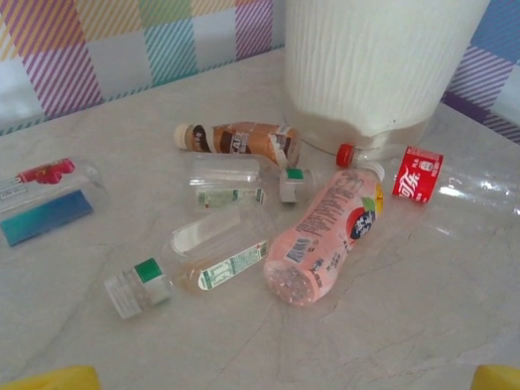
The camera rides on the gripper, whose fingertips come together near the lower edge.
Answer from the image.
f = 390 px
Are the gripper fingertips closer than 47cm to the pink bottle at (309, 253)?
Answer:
yep
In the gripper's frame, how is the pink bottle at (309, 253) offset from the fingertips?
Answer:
2.4cm right; 9.5cm down; 24.5cm forward
